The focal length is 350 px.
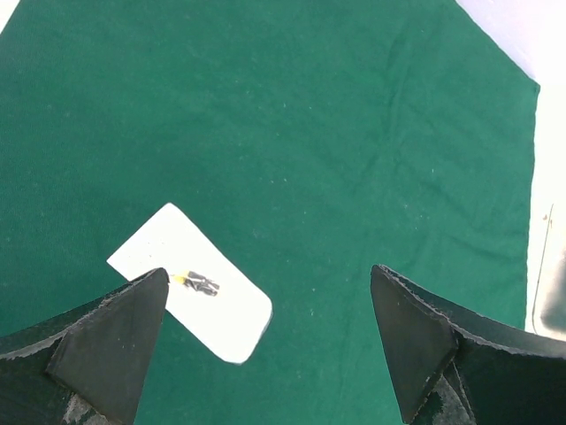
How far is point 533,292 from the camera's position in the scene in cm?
47.0

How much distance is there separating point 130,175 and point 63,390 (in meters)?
0.169

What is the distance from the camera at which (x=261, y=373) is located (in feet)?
0.833

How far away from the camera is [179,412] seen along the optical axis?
0.730ft

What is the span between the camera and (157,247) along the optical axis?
22.6 cm

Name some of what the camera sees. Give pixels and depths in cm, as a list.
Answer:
- cloth [337,142]: 31.7 cm
- small white packet [190,283]: 23.4 cm

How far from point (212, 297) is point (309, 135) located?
158 millimetres

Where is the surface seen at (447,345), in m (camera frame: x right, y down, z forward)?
(0.037, 0.031, 0.080)

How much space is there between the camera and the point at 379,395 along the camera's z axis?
310mm

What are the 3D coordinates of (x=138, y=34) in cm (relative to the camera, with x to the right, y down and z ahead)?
(-10.4, -12.5, 23.6)

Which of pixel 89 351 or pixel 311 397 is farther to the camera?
pixel 311 397

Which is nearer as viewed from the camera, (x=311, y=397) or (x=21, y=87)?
(x=21, y=87)

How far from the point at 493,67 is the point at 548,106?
0.533ft

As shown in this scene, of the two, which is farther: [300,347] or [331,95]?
[331,95]

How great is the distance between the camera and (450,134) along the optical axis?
0.410 meters

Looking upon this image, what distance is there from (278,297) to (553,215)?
0.494 meters

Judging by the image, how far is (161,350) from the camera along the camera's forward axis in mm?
221

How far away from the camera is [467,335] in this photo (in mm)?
76
